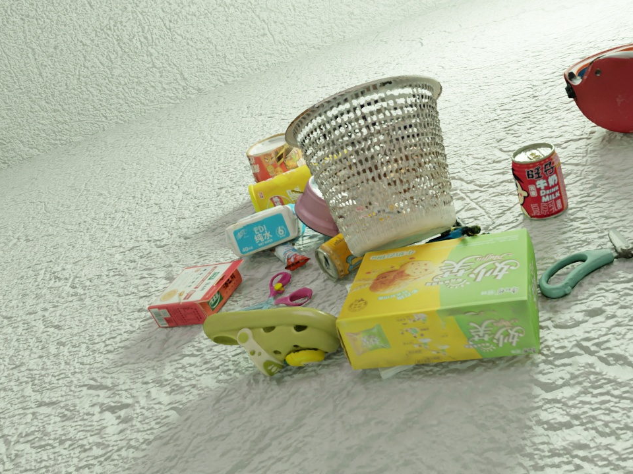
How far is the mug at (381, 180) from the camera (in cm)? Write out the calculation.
Edges: (348, 169), (408, 169)
True size parallel to the image plane ≈ 10.9 cm
Size in pixels = 408 − 348 = 60 px
Focal length ≈ 610 px
Distance from the camera = focal length × true size ÷ size in pixels = 610 × 10.9 ÷ 60 = 110.8 cm
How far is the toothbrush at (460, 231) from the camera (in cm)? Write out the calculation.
Edges: (440, 234), (480, 229)
True size parallel to the image plane ≈ 5.5 cm
Size in pixels = √((480 − 440)² + (234 − 229)²) = 40 px
Distance from the camera = focal length × true size ÷ size in pixels = 610 × 5.5 ÷ 40 = 83.9 cm
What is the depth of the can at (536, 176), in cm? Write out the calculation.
Edges: (532, 143), (548, 217)
True size parallel to the image plane ≈ 10.7 cm
Size in pixels = √((548 − 532)² + (217 − 143)²) = 76 px
Distance from the camera = focal length × true size ÷ size in pixels = 610 × 10.7 ÷ 76 = 85.9 cm
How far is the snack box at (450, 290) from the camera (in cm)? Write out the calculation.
Edges: (339, 313), (537, 294)
True size parallel to the image plane ≈ 22.8 cm
Size in pixels = √((537 − 339)² + (313 − 294)²) = 199 px
Distance from the camera = focal length × true size ÷ size in pixels = 610 × 22.8 ÷ 199 = 69.9 cm
